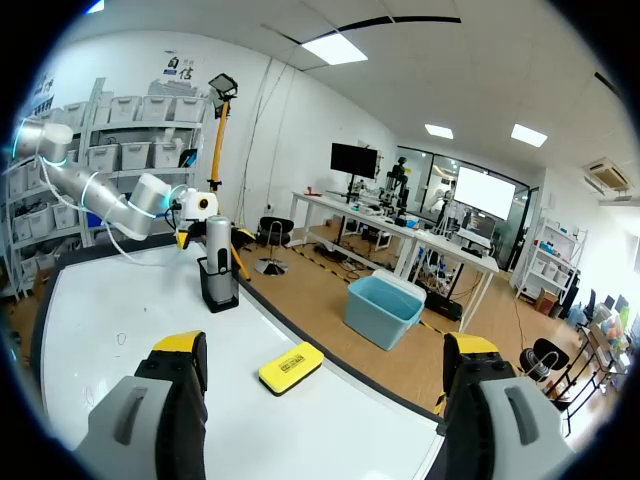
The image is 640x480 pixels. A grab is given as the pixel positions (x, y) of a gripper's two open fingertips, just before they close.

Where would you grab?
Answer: [[275, 355], [319, 382]]

